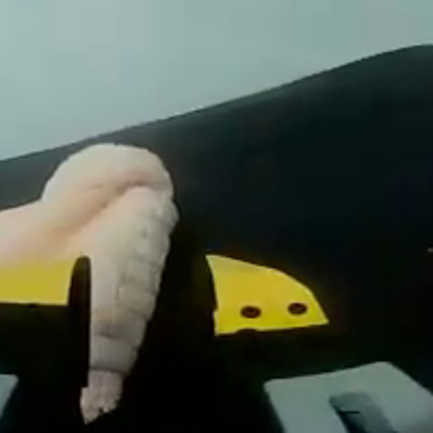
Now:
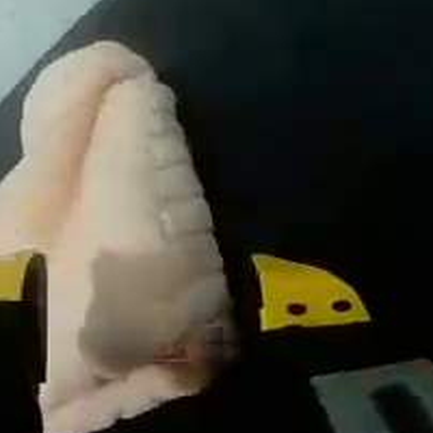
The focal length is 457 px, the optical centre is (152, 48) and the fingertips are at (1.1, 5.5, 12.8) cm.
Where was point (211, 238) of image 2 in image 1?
[144, 324]
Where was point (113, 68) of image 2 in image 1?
[144, 174]
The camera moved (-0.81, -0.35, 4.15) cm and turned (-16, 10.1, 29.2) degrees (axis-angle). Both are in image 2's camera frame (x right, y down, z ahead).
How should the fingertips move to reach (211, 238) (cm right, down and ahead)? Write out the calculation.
Match in image 1: (144, 324)
Lens distortion: too large to triangulate
Estimated depth ≈ 13.0 cm
Right of the camera ≈ 1.8 cm
Down from the camera ≈ 5.8 cm
Offset = (right, down, depth) − fingertips = (1.8, 5.8, 13.0) − (1.1, 5.5, 12.8) = (0.7, 0.3, 0.2) cm
Between the fingers? yes
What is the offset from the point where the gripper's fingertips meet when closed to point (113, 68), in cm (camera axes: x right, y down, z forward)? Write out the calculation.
Match in image 1: (144, 174)
Lens distortion: too large to triangulate
Estimated depth ≈ 20.5 cm
Right of the camera = (x − centre x) × depth / focal length = (113 − 152) × 20.5 / 457 = -1.7 cm
Down from the camera = (y − centre y) × depth / focal length = (68 − 48) × 20.5 / 457 = 0.9 cm
Offset = (right, down, depth) − fingertips = (-1.7, 0.9, 20.5) − (1.1, 5.5, 12.8) = (-2.8, -4.6, 7.7) cm
Between the fingers? no
